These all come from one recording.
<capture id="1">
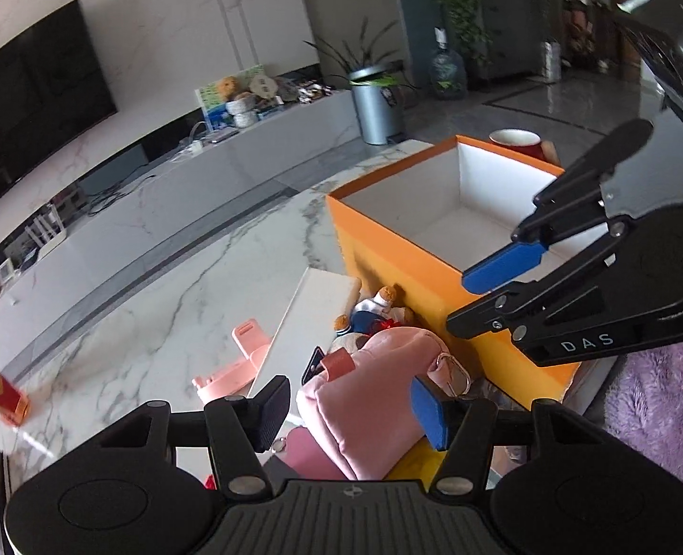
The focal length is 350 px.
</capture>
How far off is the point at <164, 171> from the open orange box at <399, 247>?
1.65 m
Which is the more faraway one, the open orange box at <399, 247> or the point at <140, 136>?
the point at <140, 136>
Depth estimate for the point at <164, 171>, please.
1.57 m
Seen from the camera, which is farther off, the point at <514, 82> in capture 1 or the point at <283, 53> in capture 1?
the point at <514, 82> in capture 1
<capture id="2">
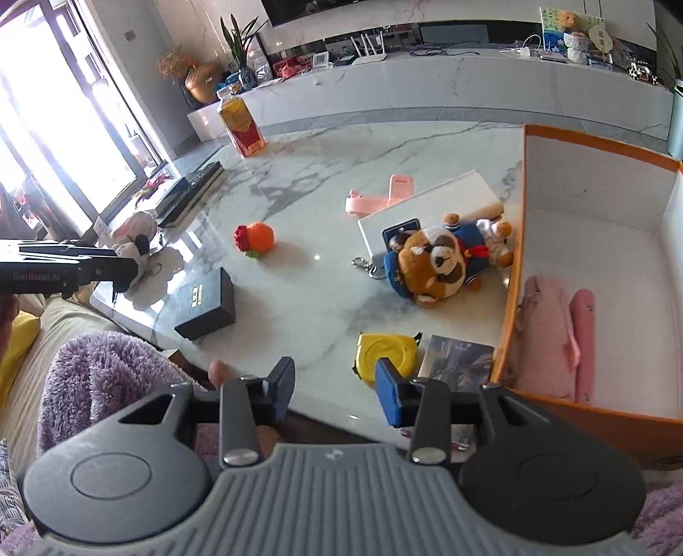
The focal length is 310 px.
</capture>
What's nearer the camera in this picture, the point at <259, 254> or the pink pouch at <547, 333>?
the pink pouch at <547, 333>
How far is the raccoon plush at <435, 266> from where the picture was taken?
0.28 m
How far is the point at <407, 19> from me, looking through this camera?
1.41 m
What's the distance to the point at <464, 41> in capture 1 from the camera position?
2.13 m
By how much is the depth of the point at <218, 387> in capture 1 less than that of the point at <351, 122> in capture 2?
1.47 m
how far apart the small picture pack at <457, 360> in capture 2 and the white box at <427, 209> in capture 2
0.17 m
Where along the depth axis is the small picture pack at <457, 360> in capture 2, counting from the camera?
0.25 m
